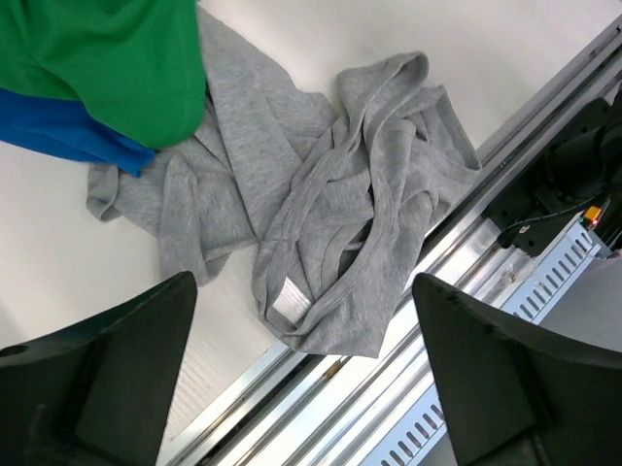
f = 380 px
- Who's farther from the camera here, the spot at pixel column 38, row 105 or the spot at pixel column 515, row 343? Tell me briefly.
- The spot at pixel column 38, row 105, it's more distant.
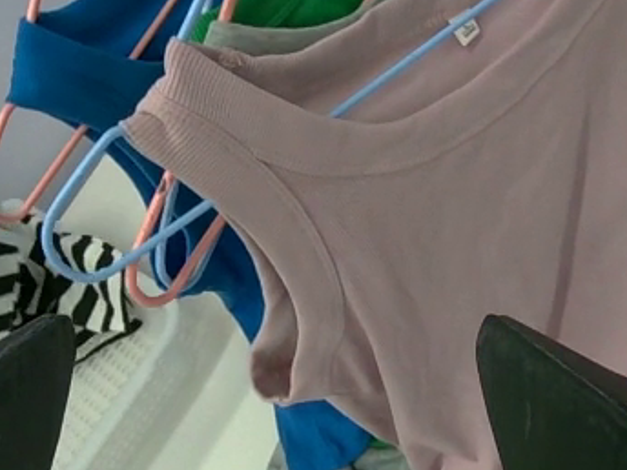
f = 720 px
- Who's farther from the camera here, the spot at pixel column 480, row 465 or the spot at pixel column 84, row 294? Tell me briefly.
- The spot at pixel column 84, row 294, it's more distant.
